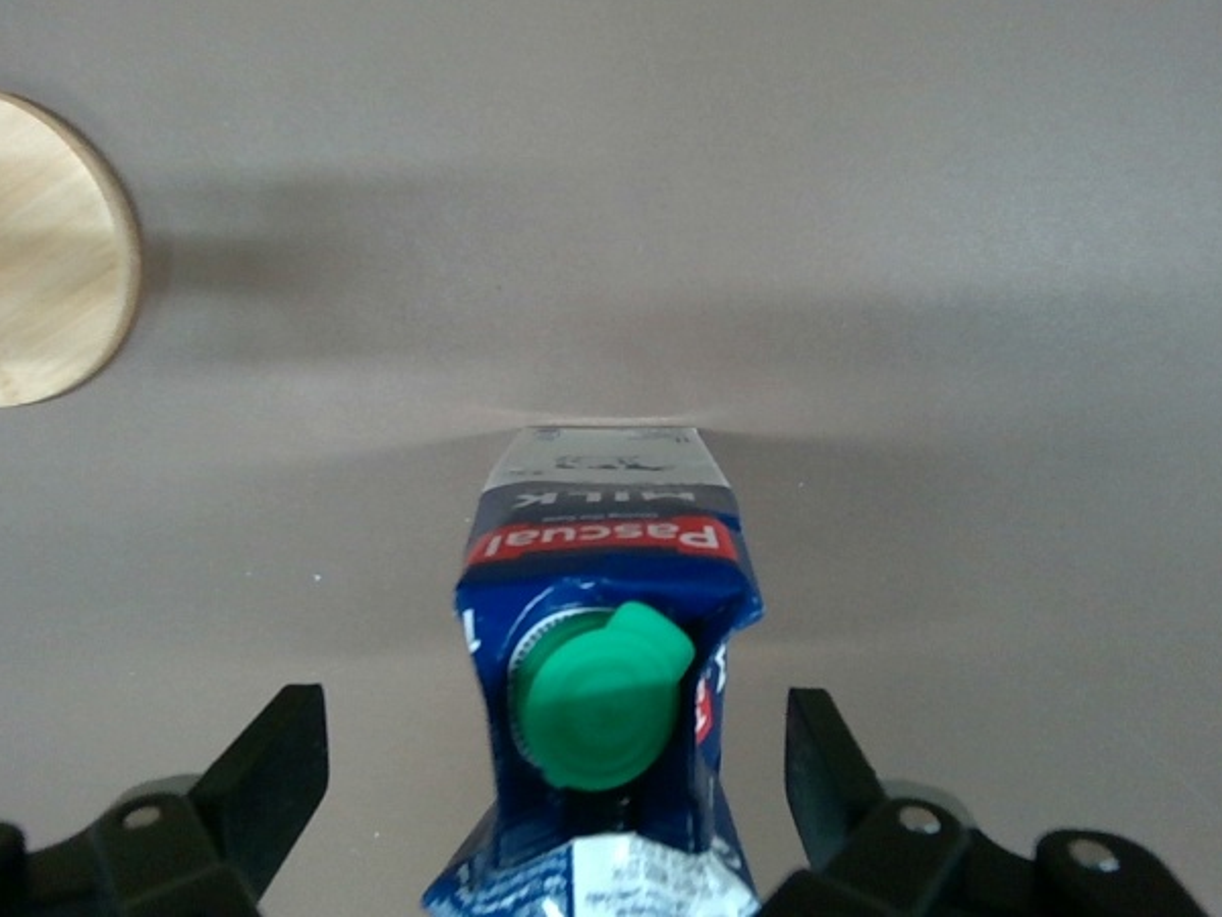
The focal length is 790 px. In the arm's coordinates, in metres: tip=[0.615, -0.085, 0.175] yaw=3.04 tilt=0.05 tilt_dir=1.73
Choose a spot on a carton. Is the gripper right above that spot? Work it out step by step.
Carton: pixel (603, 653)
Where the gripper would land: (555, 735)
Offset right in the picture ≈ 0.010 m
Offset up in the picture ≈ 0.025 m
Picture right, in the arm's axes = (cos(yaw), sin(yaw)) = (cos(3.04), sin(3.04)) = (-0.995, 0.101)
Picture up, in the arm's axes = (-sin(yaw), cos(yaw)) = (-0.101, -0.995)
Move = offset right · picture right + offset up · picture up = 0.010 · (-0.995, 0.101) + 0.025 · (-0.101, -0.995) = (-0.012, -0.024) m
New position = tip + move = (0.615, -0.085) + (-0.012, -0.024) = (0.603, -0.109) m
Distance to move = √((-0.012)² + (-0.024)²) = 0.027 m
Lined up (within 0.02 m)? 0.027 ≥ 0.02, so no
